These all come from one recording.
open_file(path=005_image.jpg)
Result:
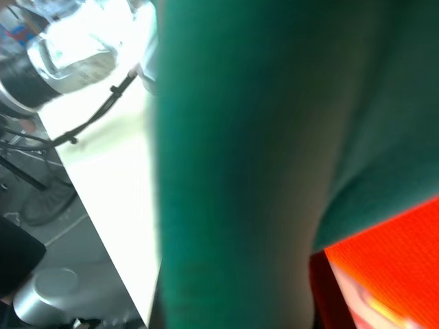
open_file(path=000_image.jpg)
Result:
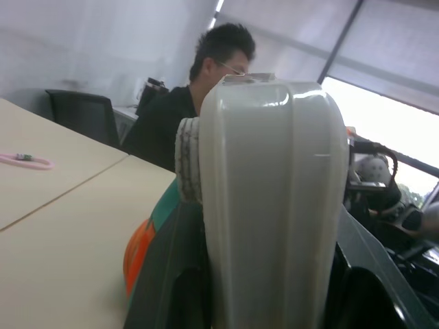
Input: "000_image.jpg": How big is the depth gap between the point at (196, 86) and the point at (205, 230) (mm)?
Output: roughly 835 mm
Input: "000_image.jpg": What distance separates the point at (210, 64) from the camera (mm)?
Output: roughly 872 mm
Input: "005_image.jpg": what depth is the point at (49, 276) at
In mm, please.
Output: roughly 366 mm
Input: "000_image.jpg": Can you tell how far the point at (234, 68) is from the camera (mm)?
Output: roughly 870 mm
